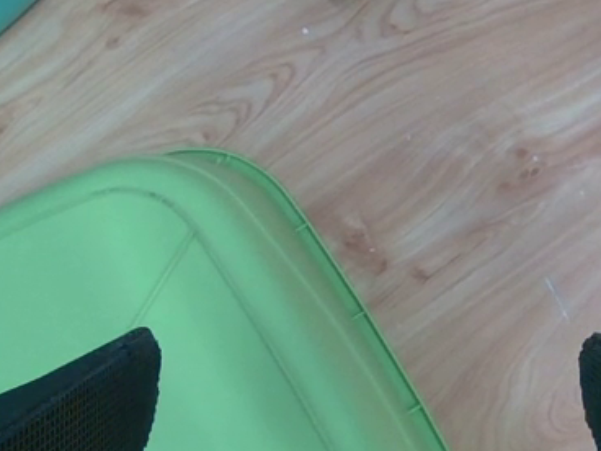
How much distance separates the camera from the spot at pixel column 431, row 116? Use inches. The spot at pixel column 431, row 116 sits about 13.8 inches away.
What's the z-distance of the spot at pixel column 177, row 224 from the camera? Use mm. It's roughly 281 millimeters from the lens.
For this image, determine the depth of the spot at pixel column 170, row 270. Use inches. It's 11.0 inches away.
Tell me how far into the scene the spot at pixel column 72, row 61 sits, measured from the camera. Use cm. The depth is 38.8 centimeters.
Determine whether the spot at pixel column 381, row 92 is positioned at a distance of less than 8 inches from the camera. no
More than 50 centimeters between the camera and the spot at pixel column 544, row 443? no
